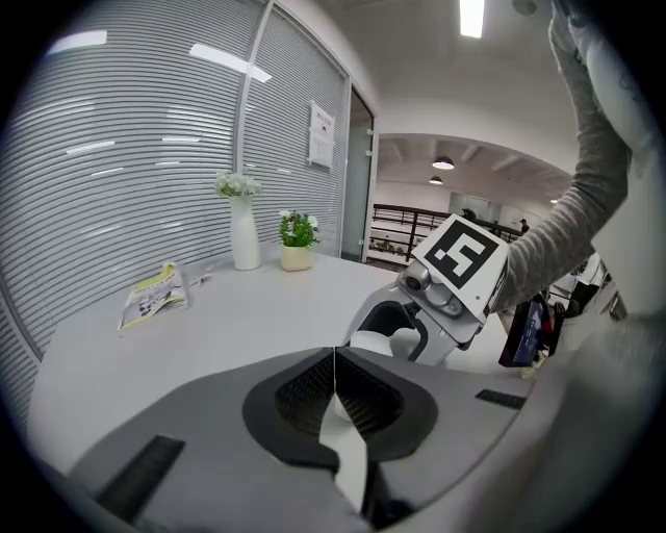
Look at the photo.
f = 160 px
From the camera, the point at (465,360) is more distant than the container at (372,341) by 43 millimetres.
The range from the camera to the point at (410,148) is 3187 millimetres.
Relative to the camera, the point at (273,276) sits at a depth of 467 millimetres.
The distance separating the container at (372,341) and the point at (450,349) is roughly 75 millimetres.
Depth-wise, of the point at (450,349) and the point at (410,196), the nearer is the point at (450,349).
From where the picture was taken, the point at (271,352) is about 221 millimetres away.
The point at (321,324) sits 285 millimetres from the camera.
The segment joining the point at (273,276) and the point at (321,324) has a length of 258 millimetres.
